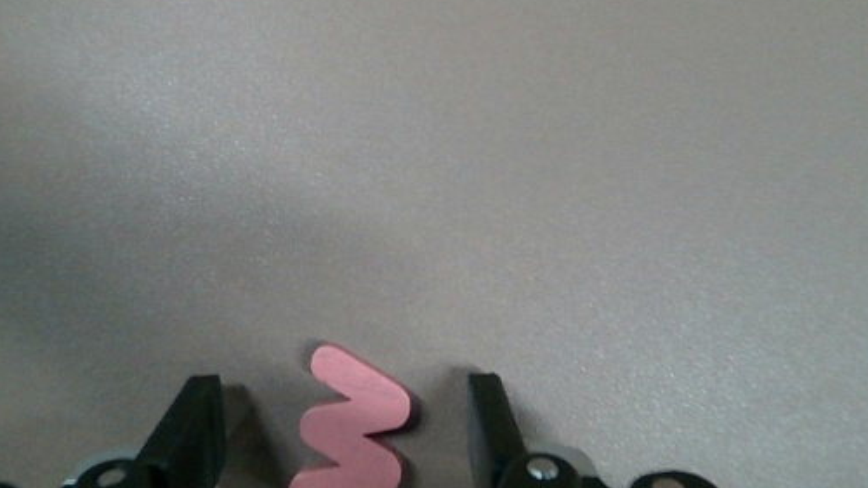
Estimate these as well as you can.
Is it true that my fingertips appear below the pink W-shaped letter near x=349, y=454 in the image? no
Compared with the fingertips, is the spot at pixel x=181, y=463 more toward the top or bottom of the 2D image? bottom
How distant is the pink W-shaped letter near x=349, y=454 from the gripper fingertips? approximately 13 mm
